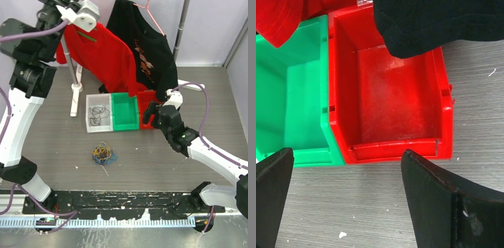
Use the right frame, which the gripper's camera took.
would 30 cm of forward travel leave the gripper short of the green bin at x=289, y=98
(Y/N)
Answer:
N.
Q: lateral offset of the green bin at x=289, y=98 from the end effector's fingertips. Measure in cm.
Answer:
Left by 9.3 cm.
